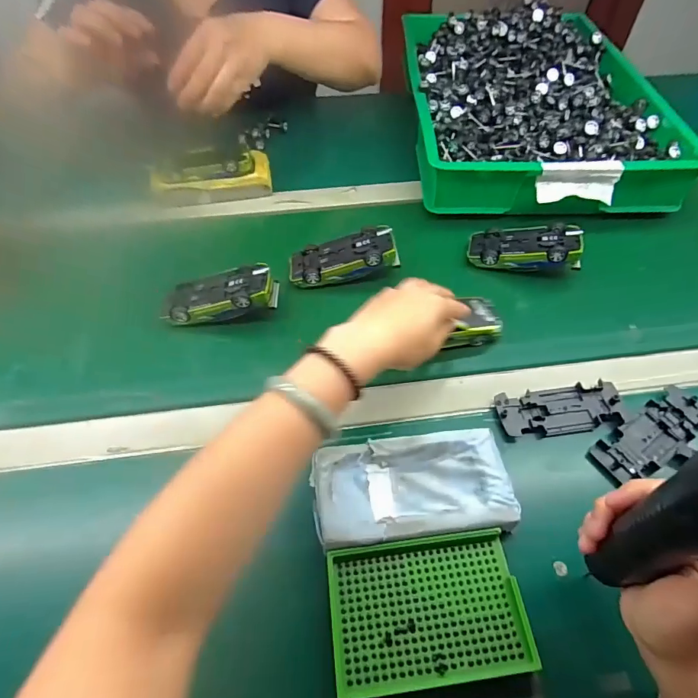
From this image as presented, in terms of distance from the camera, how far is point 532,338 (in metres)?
0.49

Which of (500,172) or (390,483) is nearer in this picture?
(390,483)

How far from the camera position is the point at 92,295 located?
53.5 centimetres

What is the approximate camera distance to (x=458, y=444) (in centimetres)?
37.7

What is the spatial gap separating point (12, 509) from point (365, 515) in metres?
0.62

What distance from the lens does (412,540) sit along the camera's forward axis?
334 mm

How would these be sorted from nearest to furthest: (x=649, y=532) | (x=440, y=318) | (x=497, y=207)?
1. (x=649, y=532)
2. (x=440, y=318)
3. (x=497, y=207)

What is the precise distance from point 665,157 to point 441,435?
51.4cm

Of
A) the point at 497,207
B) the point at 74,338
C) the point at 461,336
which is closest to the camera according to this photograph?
the point at 461,336

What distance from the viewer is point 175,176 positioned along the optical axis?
0.59 m

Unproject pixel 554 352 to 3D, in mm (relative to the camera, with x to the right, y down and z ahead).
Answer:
(238, 5, 491)

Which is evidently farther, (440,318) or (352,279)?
(352,279)

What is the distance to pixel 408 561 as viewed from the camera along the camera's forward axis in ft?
1.10

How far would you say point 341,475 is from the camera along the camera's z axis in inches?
14.28

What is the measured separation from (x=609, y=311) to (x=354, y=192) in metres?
0.38

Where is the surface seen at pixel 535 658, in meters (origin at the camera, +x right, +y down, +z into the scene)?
(0.127, 0.211, 0.293)

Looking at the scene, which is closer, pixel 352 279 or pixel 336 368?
pixel 336 368

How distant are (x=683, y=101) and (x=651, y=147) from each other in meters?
0.41

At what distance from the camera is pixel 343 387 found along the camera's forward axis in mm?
306

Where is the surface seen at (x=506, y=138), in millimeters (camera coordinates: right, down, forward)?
(233, -310, 627)

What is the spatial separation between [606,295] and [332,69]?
470 millimetres

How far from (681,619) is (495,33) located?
837 millimetres

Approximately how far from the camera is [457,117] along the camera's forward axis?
24.74 inches
